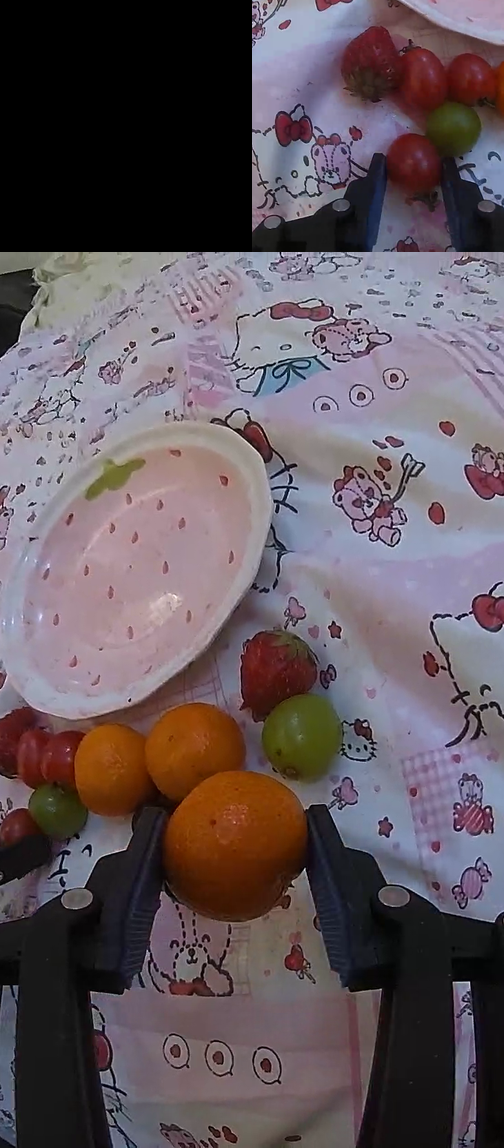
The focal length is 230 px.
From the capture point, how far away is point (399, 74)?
118 mm

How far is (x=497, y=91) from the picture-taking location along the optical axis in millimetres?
122

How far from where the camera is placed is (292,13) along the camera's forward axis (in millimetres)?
128

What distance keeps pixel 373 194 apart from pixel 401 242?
0.148 feet

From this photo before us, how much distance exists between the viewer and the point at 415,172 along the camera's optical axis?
0.106 m

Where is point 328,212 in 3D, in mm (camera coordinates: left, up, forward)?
(19, -32, 80)

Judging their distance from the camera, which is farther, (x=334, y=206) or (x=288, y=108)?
(x=288, y=108)

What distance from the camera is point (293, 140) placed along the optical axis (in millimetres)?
123

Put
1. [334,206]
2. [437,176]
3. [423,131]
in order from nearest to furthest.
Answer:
[334,206] → [437,176] → [423,131]

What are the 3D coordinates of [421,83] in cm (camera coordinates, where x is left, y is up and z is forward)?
(-2.3, 2.2, 11.8)

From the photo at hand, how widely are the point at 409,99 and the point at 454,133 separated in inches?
1.20

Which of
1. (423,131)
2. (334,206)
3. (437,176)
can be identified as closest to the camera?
(334,206)

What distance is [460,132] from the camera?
0.386 feet

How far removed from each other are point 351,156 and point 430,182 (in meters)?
0.045

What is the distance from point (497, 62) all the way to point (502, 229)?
0.371ft

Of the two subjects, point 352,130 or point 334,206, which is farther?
point 352,130

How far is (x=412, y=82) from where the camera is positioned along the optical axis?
11.8 cm

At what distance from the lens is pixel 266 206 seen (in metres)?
0.121

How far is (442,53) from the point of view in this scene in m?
0.136

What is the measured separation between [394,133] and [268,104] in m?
0.072

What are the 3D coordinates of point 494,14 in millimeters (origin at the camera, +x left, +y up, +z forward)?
(-86, 83, 142)

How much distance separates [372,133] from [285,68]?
60 millimetres
